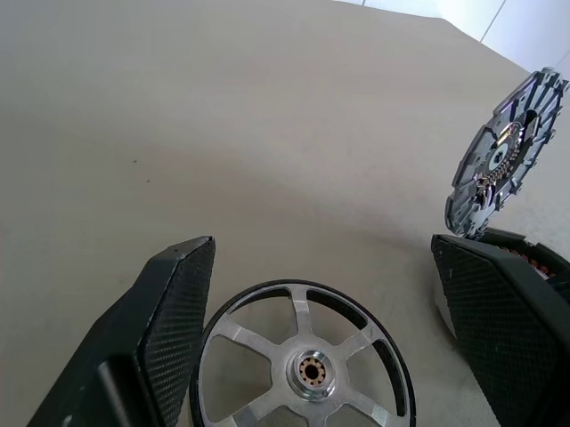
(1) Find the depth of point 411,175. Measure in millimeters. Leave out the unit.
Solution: 280
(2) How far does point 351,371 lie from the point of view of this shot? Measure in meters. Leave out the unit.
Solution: 0.156
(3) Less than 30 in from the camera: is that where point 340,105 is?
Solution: Yes
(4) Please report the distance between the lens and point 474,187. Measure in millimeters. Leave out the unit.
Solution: 171
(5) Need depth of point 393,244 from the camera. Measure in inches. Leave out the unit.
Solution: 8.6
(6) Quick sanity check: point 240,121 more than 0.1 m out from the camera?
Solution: Yes
